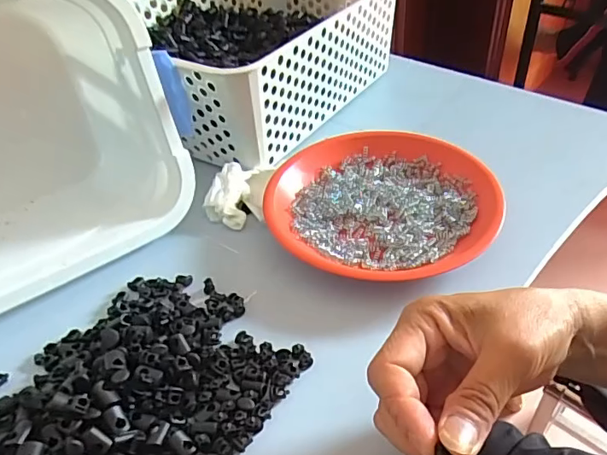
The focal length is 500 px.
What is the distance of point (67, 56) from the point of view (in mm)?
457

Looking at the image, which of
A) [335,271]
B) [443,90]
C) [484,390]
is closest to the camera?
[484,390]

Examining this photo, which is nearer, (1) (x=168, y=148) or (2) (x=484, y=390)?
(2) (x=484, y=390)

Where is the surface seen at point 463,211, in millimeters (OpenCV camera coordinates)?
(136, -14, 410)

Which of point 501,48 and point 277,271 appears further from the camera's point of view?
point 501,48

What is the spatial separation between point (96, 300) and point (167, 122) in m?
0.143

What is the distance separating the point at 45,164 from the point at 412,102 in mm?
374

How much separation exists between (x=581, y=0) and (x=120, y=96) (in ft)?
4.703

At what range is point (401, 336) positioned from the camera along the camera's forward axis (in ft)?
0.786

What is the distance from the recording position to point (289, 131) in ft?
1.626

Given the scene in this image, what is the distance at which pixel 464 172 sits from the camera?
0.440 m

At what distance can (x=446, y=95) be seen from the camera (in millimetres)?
586

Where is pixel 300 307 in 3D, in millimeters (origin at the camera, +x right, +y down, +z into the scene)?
(0, 58, 360)

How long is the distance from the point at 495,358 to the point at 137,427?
0.654 feet

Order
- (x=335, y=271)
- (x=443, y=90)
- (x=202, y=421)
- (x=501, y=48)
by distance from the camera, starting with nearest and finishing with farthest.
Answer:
(x=202, y=421), (x=335, y=271), (x=443, y=90), (x=501, y=48)

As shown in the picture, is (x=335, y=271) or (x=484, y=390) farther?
(x=335, y=271)

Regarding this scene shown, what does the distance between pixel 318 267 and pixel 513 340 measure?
6.67 inches

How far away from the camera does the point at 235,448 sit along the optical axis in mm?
285

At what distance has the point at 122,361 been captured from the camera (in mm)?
306

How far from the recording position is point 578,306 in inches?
9.87

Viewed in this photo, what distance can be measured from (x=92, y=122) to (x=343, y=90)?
244mm

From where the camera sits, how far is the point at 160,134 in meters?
0.419

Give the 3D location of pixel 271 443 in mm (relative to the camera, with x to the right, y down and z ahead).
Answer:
(-17, 123, 286)
